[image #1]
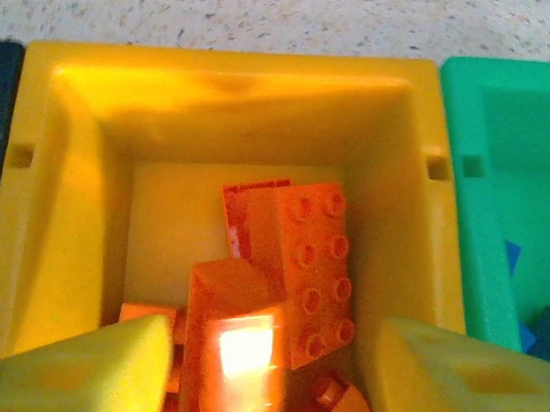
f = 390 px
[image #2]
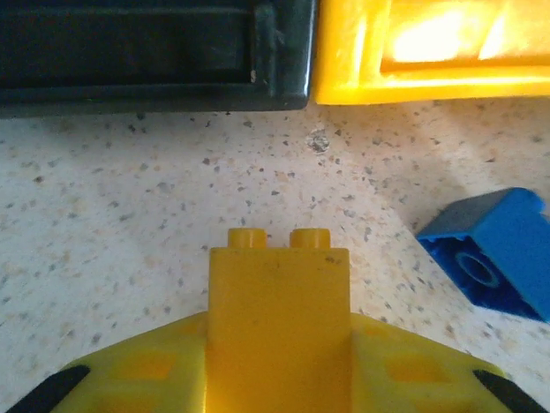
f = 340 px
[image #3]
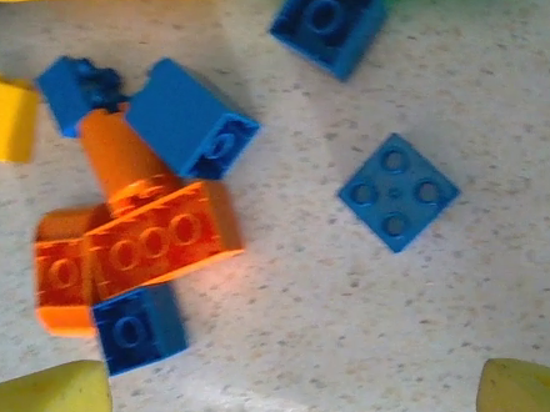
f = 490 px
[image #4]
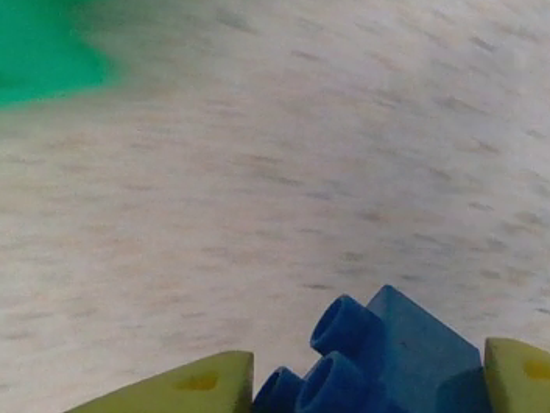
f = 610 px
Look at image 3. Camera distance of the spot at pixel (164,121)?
19.4 cm
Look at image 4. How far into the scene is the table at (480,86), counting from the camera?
13.3 cm
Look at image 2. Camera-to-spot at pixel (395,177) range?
12.2 cm
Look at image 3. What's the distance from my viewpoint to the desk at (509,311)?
17.5 cm
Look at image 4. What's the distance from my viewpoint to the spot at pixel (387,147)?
14.2 cm
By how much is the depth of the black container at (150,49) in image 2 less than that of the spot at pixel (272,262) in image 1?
5.6 cm
